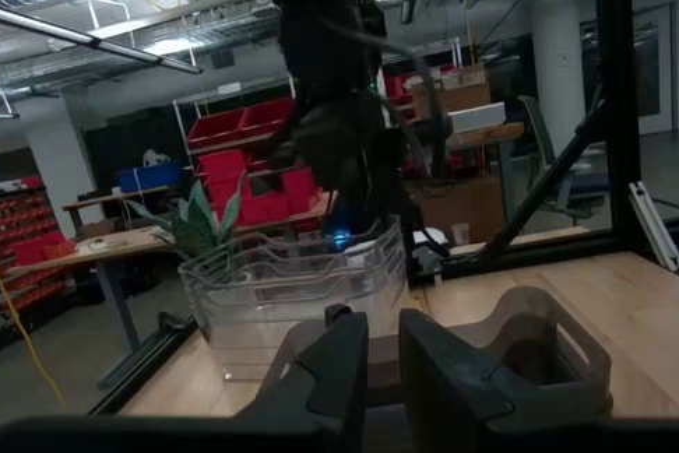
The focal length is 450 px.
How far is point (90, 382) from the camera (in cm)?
269.7
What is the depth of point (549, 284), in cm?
66.4
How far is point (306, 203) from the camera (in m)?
2.510
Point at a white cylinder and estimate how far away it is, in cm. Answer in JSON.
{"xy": [551, 45], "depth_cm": 409.3}
